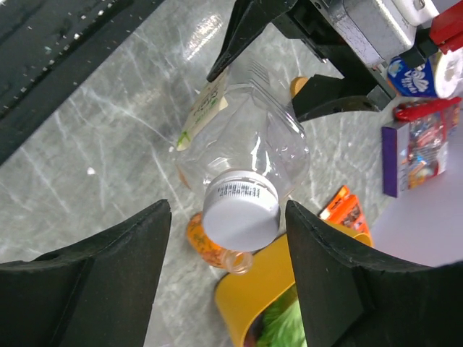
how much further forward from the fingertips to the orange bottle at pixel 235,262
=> Around 69 millimeters to go.
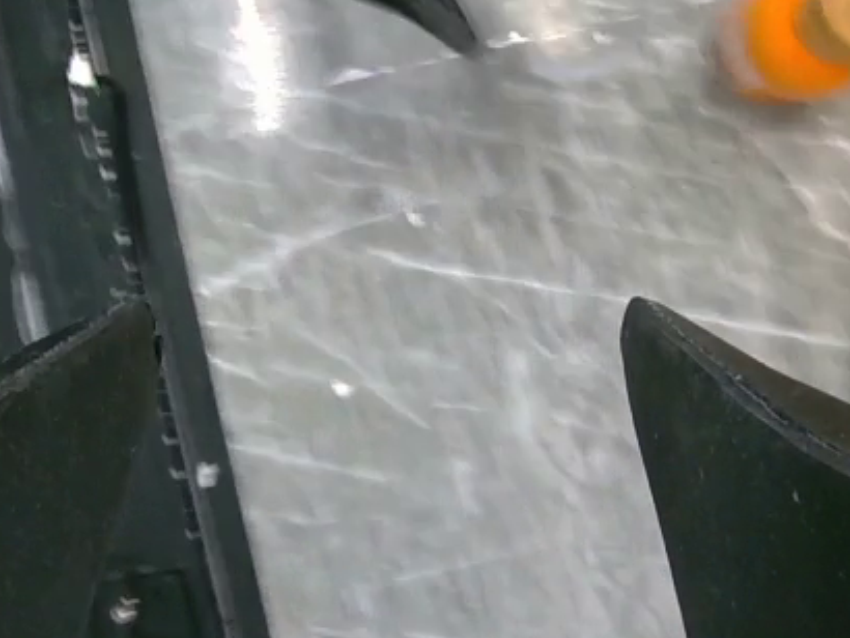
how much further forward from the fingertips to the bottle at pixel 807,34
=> Around 197 millimeters to go.
